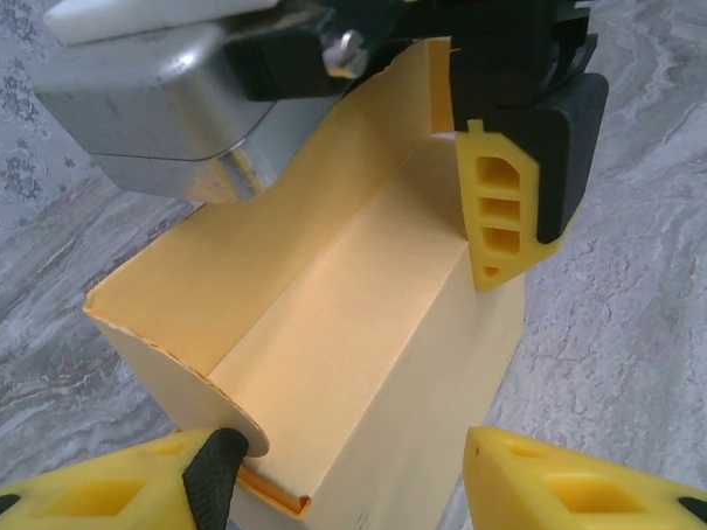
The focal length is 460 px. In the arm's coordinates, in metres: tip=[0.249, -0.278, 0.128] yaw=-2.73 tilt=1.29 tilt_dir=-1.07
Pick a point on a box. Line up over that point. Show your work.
Box: at (357, 327)
Going straight down, the gripper lands at: (348, 458)
Gap right in the picture ~ 0.003 m
Gap up in the picture ~ 0.032 m
Picture right, in the arm's axes = (cos(yaw), sin(yaw)) = (cos(-2.73), sin(-2.73)) = (-0.916, -0.400)
Picture up, in the arm's axes = (-sin(yaw), cos(yaw)) = (0.400, -0.916)
Move = gap right * picture right + gap up * picture up = 0.003 * (-0.916, -0.400) + 0.032 * (0.400, -0.916) = (0.010, -0.031) m
New position = tip + move = (0.249, -0.278) + (0.010, -0.031) = (0.259, -0.309) m
Length of the move = sqrt(0.010**2 + (-0.031)**2) = 0.033 m
Lined up to begin with (within 0.02 m)? 0.033 >= 0.02, so no
